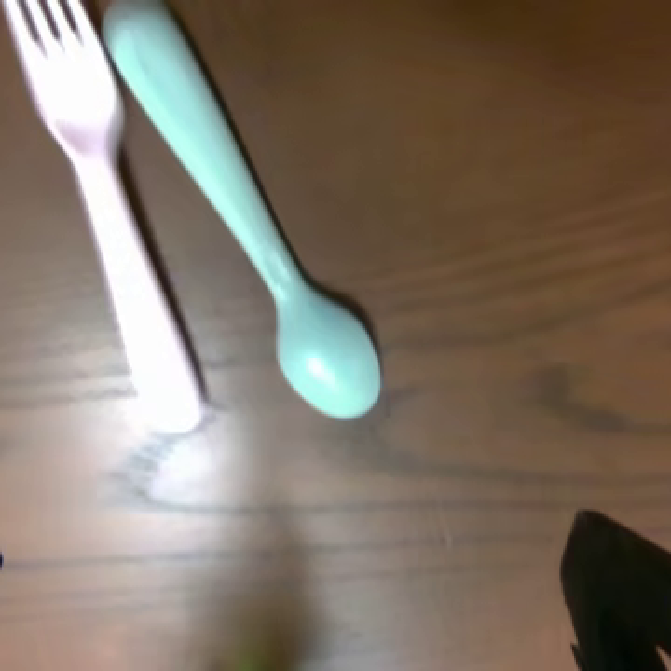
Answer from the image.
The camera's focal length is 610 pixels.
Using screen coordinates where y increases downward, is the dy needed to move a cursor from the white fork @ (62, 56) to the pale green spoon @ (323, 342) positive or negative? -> positive
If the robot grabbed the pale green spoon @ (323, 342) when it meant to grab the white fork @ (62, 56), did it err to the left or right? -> right
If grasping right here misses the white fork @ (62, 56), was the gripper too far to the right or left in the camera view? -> right
